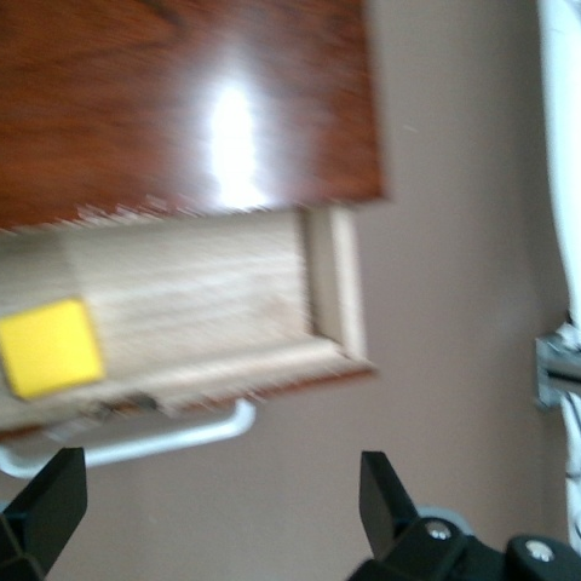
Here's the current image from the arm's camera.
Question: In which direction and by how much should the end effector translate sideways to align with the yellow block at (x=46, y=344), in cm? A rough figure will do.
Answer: 12cm left.

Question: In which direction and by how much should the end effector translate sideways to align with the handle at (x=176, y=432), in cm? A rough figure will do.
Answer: 4cm left.

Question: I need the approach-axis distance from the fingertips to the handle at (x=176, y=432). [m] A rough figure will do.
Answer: 0.15m.

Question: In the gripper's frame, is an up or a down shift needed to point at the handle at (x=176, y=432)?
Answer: Down.

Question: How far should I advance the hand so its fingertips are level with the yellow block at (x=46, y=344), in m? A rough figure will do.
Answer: 0.13m.

